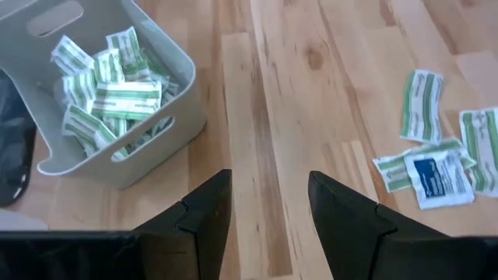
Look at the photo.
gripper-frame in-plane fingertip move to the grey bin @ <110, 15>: 17.4 centimeters to the left, 9.4 centimeters up
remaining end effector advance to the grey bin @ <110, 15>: 22.3 centimeters
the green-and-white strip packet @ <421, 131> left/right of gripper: right
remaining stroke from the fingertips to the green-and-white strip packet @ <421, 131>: 14.4 centimeters
